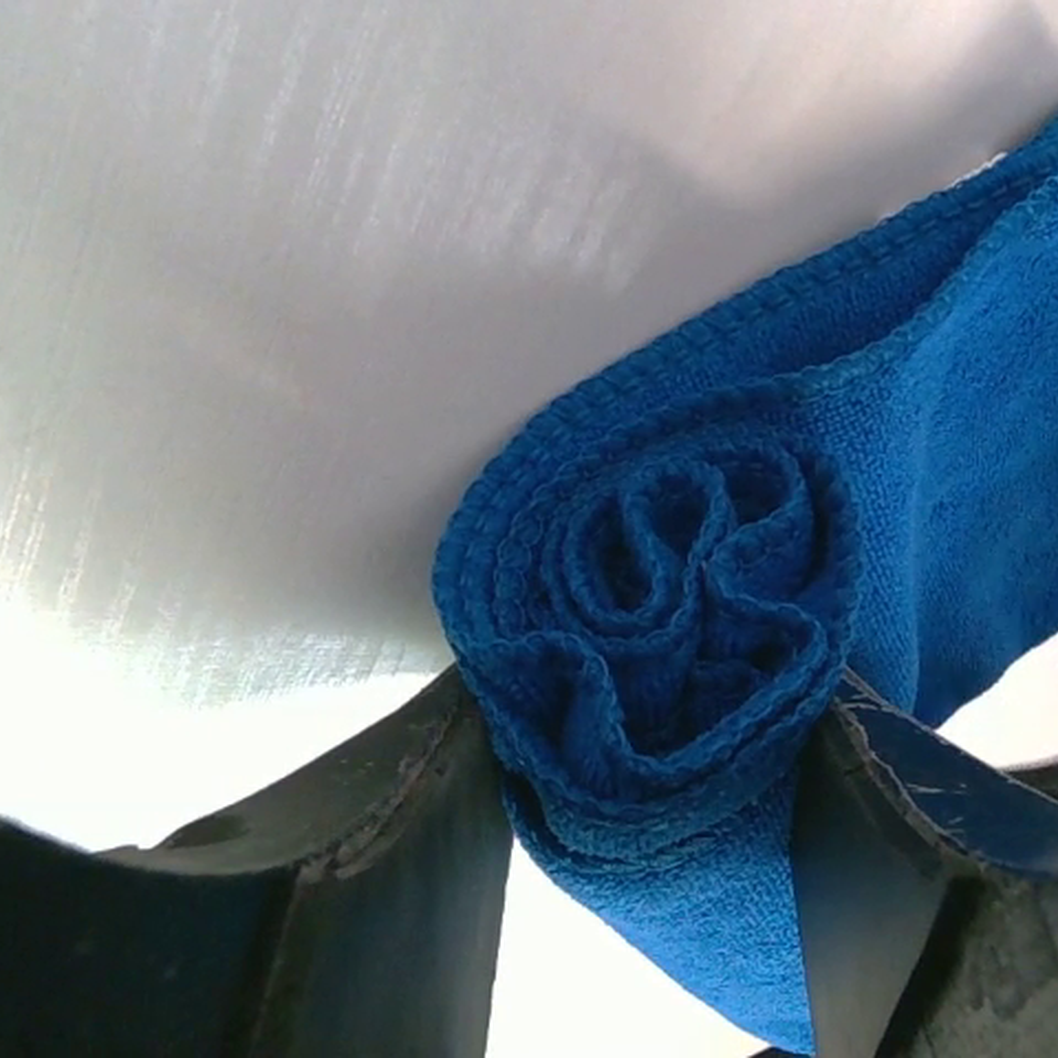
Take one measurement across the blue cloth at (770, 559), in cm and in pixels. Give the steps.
True size ≈ 13.0 cm
Edge pixels: (565, 888), (1030, 142)
Size in pixels = √((1030 − 565)² + (888 − 142)²) = 879 px
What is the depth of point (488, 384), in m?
0.119
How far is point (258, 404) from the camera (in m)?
0.103
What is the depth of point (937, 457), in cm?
17.0
